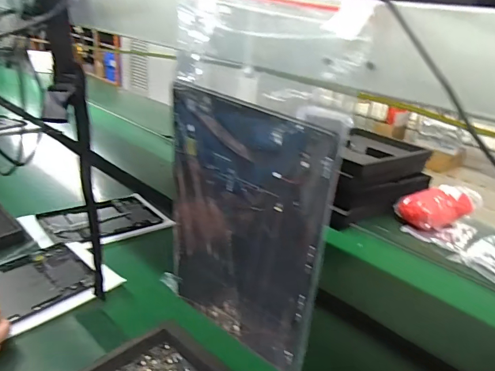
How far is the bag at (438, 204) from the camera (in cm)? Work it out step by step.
Opposite edges: (400, 219), (478, 193)
Physical size ≈ 22.3 cm
Apparent size = sqrt((478 - 400)^2 + (219 - 193)^2) = 82 px
Focal length ≈ 400 px
Depth = focal length * physical size / apparent size = 400 * 22.3 / 82 = 108.8 cm
